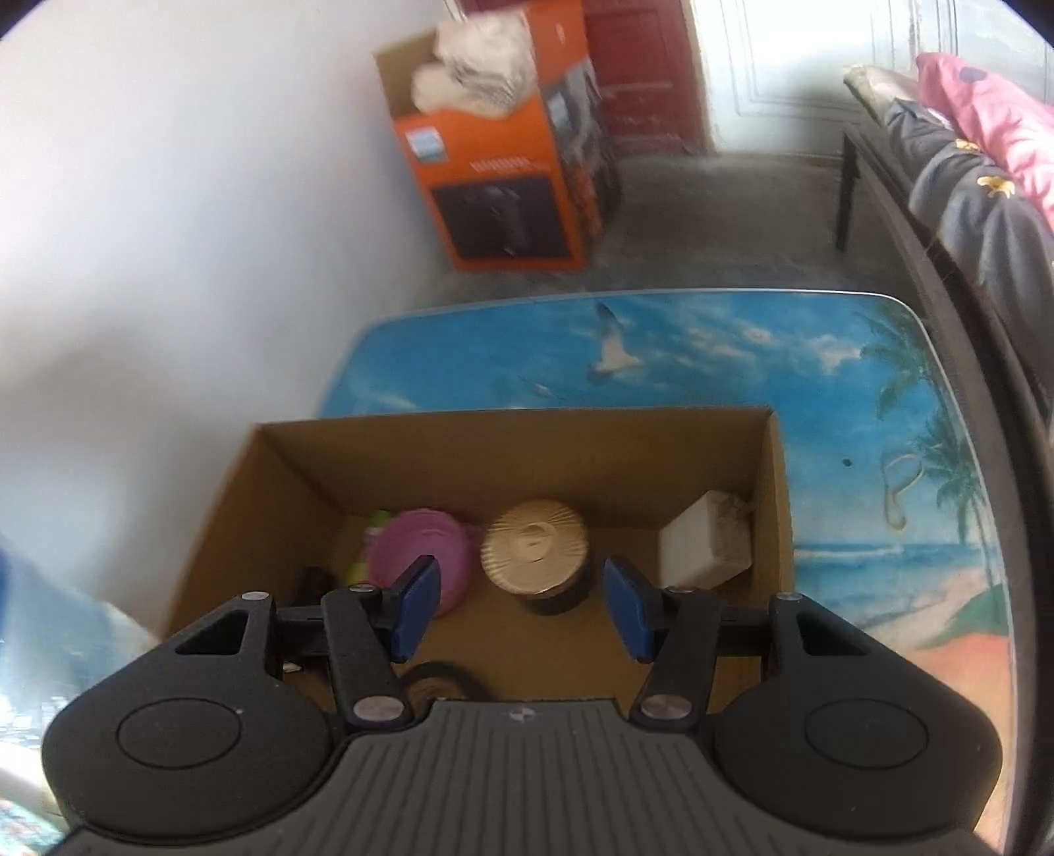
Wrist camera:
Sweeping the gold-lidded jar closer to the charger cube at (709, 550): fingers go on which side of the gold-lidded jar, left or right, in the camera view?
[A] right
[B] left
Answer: B
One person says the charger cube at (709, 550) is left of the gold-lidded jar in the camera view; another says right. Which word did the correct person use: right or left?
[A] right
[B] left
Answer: A
